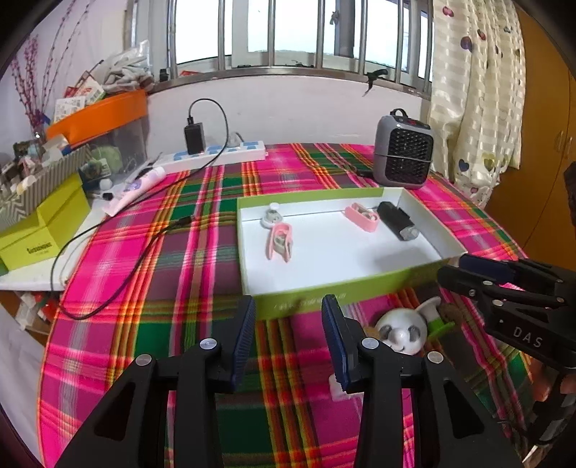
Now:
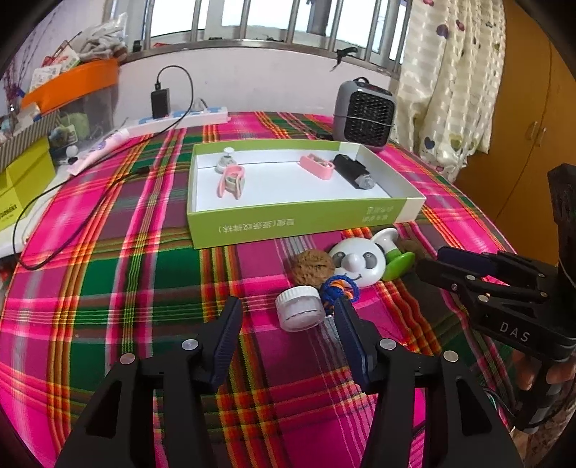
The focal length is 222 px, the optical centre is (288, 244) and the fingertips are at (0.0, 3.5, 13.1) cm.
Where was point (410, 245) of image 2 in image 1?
[452, 312]
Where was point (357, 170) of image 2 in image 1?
[401, 220]
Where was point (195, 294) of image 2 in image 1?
[253, 366]
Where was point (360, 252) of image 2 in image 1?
[405, 326]
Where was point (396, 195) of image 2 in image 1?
[439, 246]
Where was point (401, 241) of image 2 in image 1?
[443, 305]
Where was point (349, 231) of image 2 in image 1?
[395, 296]
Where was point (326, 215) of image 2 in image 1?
[376, 286]
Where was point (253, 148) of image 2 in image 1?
[298, 200]
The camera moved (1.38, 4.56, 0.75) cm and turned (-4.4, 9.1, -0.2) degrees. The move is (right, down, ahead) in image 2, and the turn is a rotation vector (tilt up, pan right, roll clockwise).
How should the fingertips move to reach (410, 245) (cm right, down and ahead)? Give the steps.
In image 1: (452, 312)
Lens distortion: too large to triangulate
Estimated depth ≈ 16.7 cm
Right of the camera ≈ 10.4 cm
Down from the camera ≈ 0.1 cm
From the fingertips = (right, down, depth) - fingertips = (10.4, 0.1, 16.7) - (0.0, 3.5, 13.1) = (10.4, -3.4, 3.6) cm
Would closing now pinch that exact spot? no
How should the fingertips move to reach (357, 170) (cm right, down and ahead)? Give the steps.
In image 1: (401, 220)
Lens distortion: too large to triangulate
Estimated depth ≈ 26.1 cm
Right of the camera ≈ 8.8 cm
Down from the camera ≈ -9.4 cm
From the fingertips = (right, down, depth) - fingertips = (8.8, -9.4, 26.1) - (0.0, 3.5, 13.1) = (8.8, -12.9, 13.0) cm
Would closing now pinch that exact spot? no
